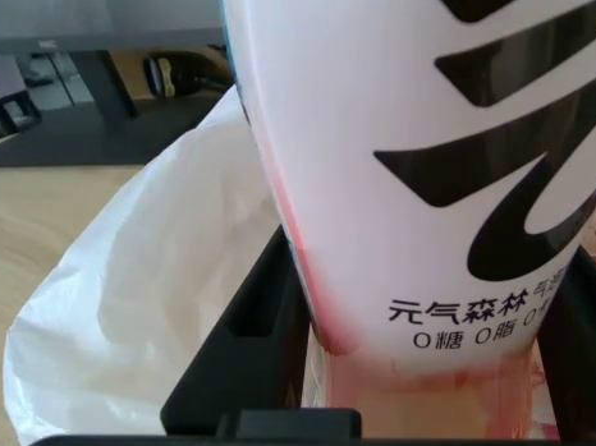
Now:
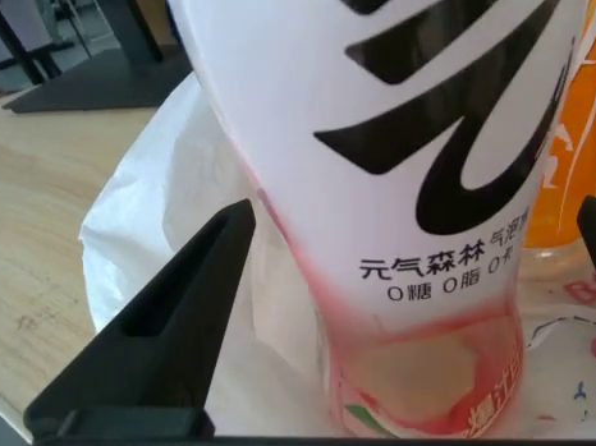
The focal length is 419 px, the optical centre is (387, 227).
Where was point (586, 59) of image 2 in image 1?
hidden
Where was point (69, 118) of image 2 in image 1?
[36, 174]
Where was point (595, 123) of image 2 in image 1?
hidden
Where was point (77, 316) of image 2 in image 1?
hidden
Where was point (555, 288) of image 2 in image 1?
hidden
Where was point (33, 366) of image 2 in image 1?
out of view
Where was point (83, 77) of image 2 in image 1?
[54, 131]
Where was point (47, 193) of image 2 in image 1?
[5, 258]
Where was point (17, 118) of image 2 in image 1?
out of view
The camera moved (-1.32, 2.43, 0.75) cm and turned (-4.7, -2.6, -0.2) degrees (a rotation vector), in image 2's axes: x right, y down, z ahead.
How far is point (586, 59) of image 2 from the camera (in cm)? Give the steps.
In image 1: hidden, so can't triangulate
Depth ~ 14.2 cm
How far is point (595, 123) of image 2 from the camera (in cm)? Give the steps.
In image 1: hidden, so can't triangulate
Depth ~ 16.1 cm
